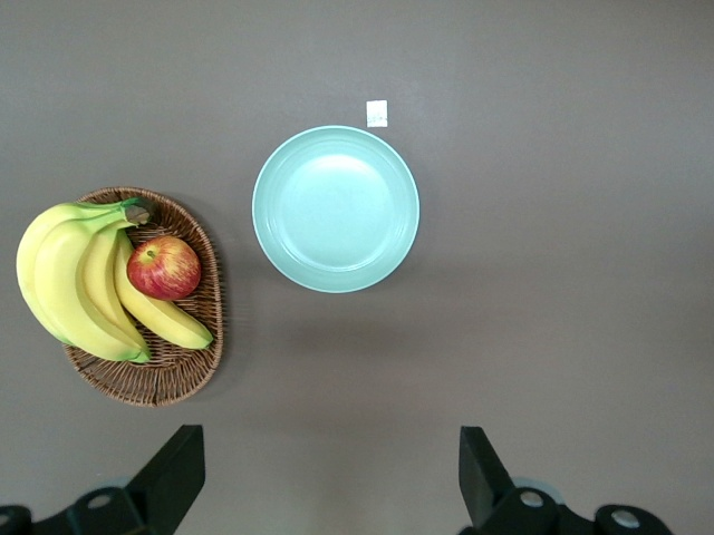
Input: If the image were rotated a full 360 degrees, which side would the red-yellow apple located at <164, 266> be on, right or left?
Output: left
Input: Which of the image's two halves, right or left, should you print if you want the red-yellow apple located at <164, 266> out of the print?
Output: right
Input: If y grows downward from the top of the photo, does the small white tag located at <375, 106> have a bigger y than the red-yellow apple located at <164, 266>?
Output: no
